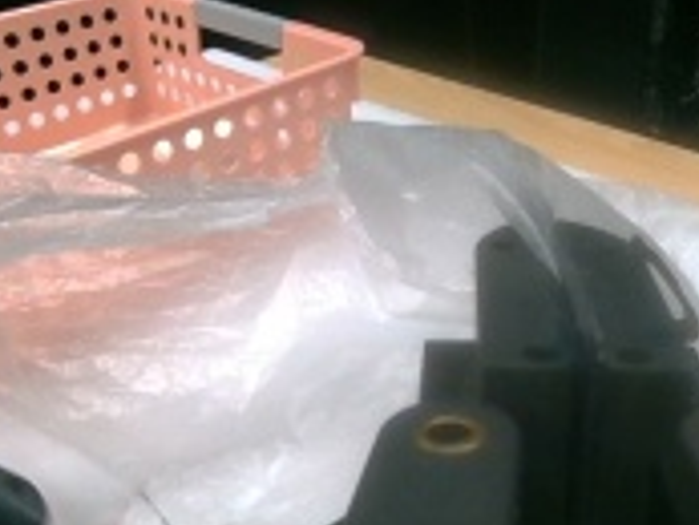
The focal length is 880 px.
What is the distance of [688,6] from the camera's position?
173.3 cm

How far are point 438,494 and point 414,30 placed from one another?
155.2 cm

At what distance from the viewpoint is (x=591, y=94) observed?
1.613m

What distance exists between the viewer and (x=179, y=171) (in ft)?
1.249

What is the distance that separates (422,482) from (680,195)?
43.6cm

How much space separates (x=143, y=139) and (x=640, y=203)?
0.777ft

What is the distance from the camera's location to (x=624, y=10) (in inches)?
61.34

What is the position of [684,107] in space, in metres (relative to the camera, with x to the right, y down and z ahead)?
(0.719, -0.335, 1.805)

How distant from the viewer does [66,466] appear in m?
0.315

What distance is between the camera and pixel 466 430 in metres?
0.073

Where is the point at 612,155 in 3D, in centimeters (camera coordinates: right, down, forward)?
(16.0, -6.5, 51.7)

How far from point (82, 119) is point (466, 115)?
239 mm

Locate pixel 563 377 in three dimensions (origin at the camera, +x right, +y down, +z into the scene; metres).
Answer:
(0.020, 0.011, 0.079)

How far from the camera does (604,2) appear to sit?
1531 millimetres

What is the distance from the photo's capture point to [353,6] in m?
1.554

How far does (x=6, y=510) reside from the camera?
194 mm

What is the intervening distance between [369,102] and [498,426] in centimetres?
55.2
